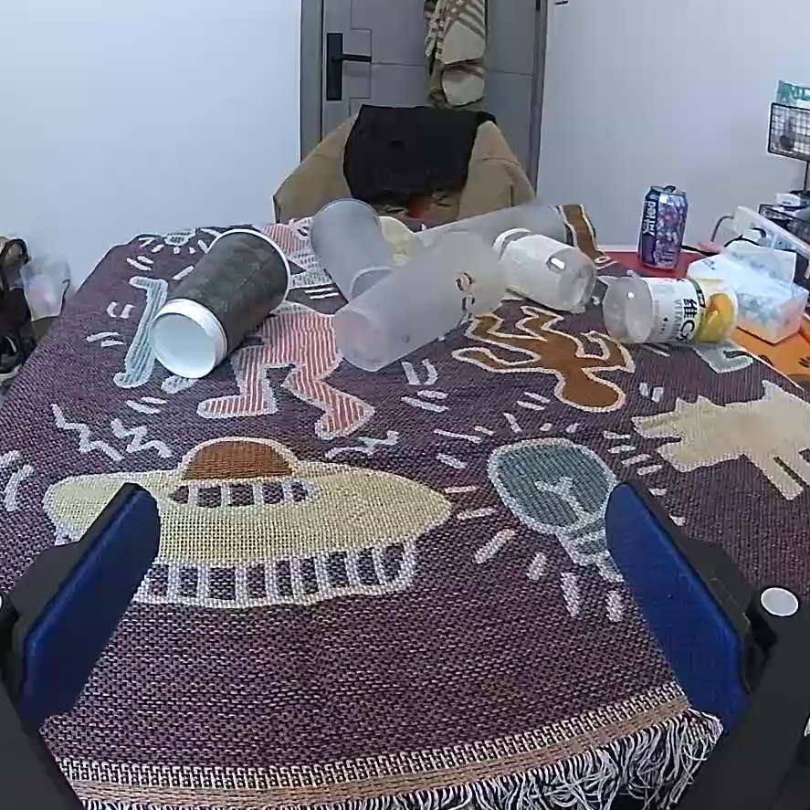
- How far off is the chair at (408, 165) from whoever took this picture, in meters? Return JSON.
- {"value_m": 1.200}
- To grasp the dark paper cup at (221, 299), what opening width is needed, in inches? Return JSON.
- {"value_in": 2.9}
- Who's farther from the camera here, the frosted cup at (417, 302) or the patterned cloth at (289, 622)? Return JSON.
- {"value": "frosted cup"}
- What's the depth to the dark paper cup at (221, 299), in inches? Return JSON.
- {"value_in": 17.0}
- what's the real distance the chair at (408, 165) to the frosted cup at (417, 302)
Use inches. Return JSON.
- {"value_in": 32.1}
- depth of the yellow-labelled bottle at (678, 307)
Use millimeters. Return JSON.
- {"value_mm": 473}
